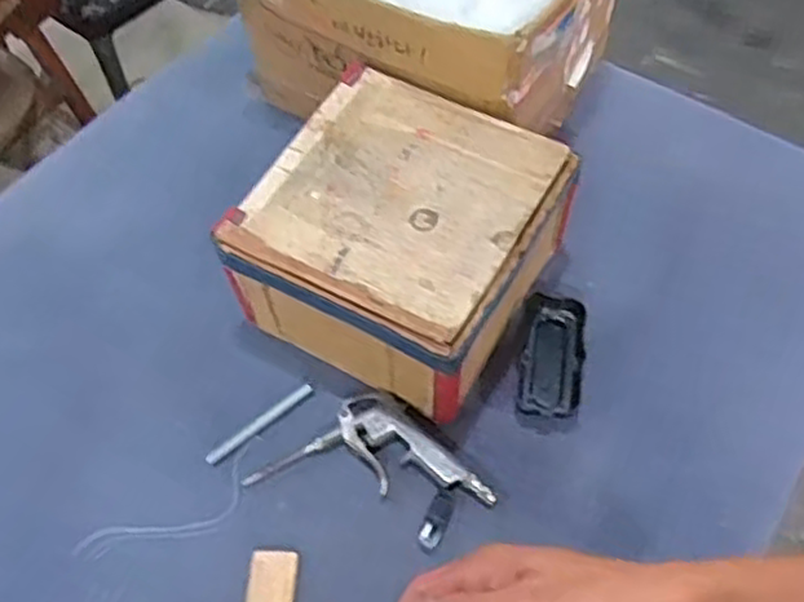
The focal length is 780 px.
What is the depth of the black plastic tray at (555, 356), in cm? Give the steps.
Endpoints: (561, 298), (545, 418)
Actual size ≈ 10.4 cm
Size in pixels = √((561 − 545)² + (418 − 298)²) = 121 px
Depth = focal length × actual size / size in pixels = 780 × 10.4 / 121 = 67.0 cm
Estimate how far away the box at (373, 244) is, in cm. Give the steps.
Endpoints: (266, 171), (521, 306)
Actual size ≈ 24.5 cm
Size in pixels = √((521 − 266)² + (306 − 171)²) = 289 px
Depth = focal length × actual size / size in pixels = 780 × 24.5 / 289 = 66.1 cm
